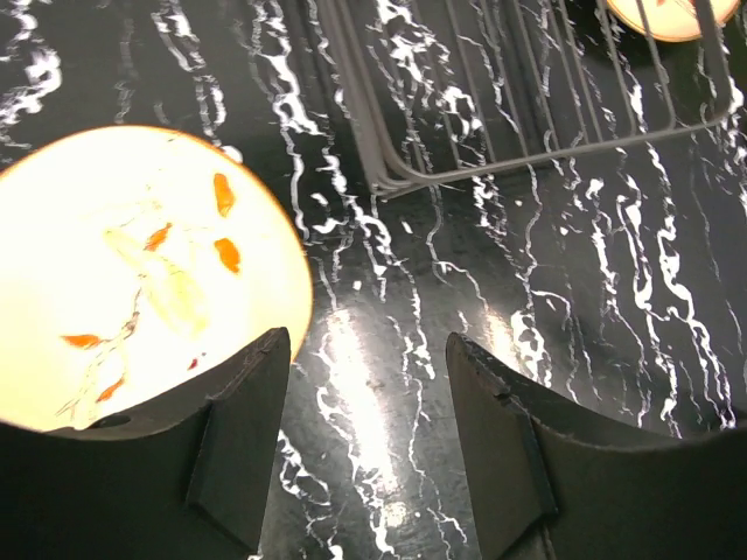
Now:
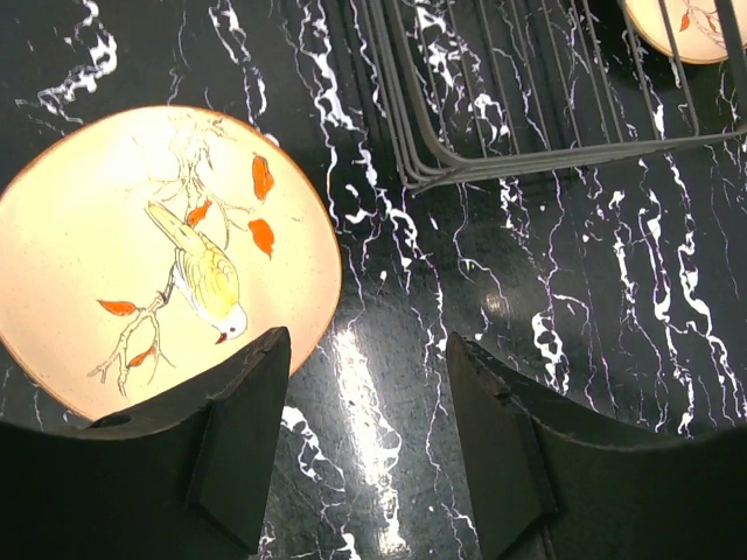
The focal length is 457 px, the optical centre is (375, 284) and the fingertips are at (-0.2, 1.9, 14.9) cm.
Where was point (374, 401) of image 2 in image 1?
[353, 413]
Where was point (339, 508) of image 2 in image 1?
[324, 521]
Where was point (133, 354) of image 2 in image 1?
[102, 387]
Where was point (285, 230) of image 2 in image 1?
[251, 247]
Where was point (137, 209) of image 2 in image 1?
[94, 237]
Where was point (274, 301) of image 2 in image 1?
[245, 321]
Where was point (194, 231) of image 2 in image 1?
[156, 256]
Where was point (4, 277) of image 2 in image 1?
out of view
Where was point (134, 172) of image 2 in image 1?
[87, 199]
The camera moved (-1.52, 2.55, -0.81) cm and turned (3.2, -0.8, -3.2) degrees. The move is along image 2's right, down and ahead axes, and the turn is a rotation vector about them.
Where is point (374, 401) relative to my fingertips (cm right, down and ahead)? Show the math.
Same point in image 1: (353, 413)
Lens distortion: small
With the camera's turn undone = (353, 413) rotated by (-3.2, 0.8, 3.2) degrees = (351, 440)
Disparity in y = 440 − 401 = 39 px
Pixels from centre = 440 − 284 = 156 px
Depth = (focal length × move down − pixels from centre × move ahead) / disparity = (457 × 2.55 − 156 × (-0.81)) / 39 = (1165.35 − (-126.36)) / 39 = 1291.71 / 39 = 33.1 cm
Right of the camera = (x − centre x) × depth / focal length = (374 − 375) × 33.1 / 457 = -0.1 cm
Down from the camera = (y − centre y) × depth / focal length = (401 − 284) × 33.1 / 457 = 8.5 cm
From the fingertips = (right, down, depth) − fingertips = (-0.1, 8.5, 33.1) − (-0.2, 1.9, 14.9) = (0.1, 6.6, 18.2) cm
Between the fingers? no
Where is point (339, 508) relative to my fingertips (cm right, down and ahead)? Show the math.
Same point in image 1: (324, 521)
Lens distortion: small
With the camera's turn undone = (324, 521) rotated by (-3.2, 0.8, 3.2) degrees = (315, 551)
Disparity in y = 551 − 508 = 43 px
Pixels from centre = 551 − 284 = 267 px
Depth = (focal length × move down − pixels from centre × move ahead) / disparity = (457 × 2.55 − 267 × (-0.81)) / 43 = (1165.35 − (-216.27)) / 43 = 1381.62 / 43 = 32.1 cm
Right of the camera ≈ -2.6 cm
Down from the camera ≈ 15.9 cm
From the fingertips = (right, down, depth) − fingertips = (-2.6, 15.9, 32.1) − (-0.2, 1.9, 14.9) = (-2.4, 14.0, 17.2) cm
Between the fingers? no
